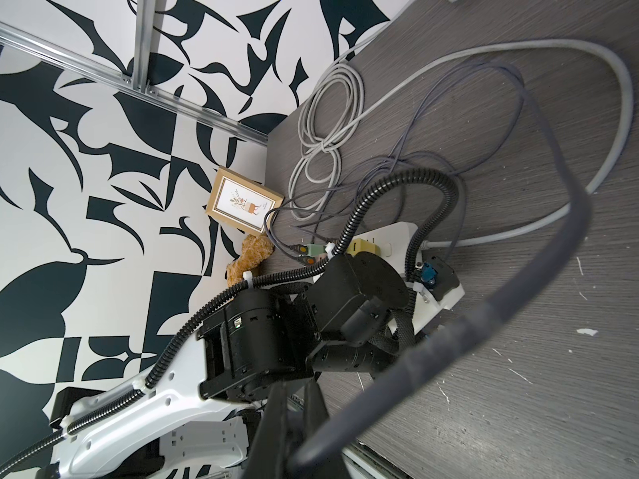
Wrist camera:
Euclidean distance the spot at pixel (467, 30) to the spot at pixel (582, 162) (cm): 23.7
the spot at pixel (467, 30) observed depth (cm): 40.0
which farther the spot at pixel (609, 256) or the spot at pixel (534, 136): spot at pixel (534, 136)
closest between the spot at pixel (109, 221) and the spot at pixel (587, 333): spot at pixel (587, 333)
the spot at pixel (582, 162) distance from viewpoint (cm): 29.0
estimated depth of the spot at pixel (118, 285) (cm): 65.7
